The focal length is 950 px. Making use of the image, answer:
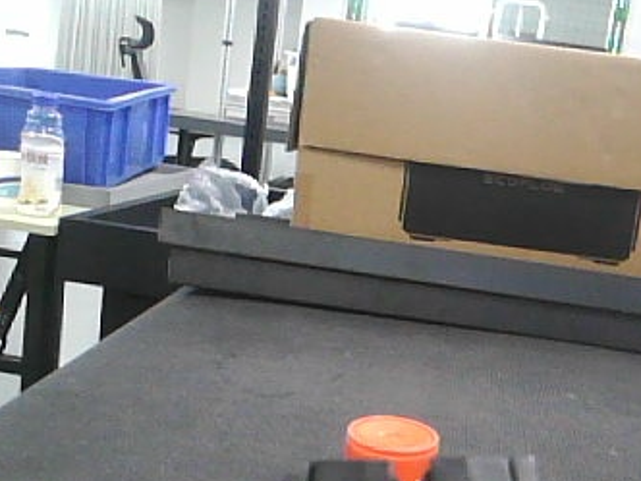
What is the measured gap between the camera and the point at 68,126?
1588 millimetres

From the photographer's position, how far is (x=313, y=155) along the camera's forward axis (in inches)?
37.69

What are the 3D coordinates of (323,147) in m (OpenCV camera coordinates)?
(0.003, -0.093, 0.953)

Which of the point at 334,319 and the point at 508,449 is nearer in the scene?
the point at 508,449

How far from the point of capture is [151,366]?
0.758m

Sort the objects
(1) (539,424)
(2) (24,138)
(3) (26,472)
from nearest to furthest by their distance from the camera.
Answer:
(3) (26,472) < (1) (539,424) < (2) (24,138)

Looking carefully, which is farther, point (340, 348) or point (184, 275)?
point (184, 275)

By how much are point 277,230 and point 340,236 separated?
0.219 feet

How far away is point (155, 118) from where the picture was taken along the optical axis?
72.12 inches

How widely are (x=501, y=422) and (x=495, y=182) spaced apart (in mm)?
312

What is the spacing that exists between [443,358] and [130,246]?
26.39 inches

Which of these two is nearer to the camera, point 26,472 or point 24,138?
point 26,472

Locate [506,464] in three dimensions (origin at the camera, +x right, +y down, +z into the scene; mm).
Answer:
(21, 26, 107)

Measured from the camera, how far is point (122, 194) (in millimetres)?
1620

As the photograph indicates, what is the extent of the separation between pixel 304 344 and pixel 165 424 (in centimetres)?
22.4

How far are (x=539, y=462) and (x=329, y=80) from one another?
46.2cm

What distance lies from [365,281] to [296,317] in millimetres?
80

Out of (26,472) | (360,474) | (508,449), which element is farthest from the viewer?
(508,449)

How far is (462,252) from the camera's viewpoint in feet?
3.044

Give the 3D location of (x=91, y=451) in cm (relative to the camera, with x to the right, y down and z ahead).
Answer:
(-13.8, 12.8, 58.9)

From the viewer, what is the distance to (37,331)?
1.454 m

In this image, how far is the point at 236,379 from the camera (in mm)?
740

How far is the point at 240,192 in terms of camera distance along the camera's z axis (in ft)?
4.877
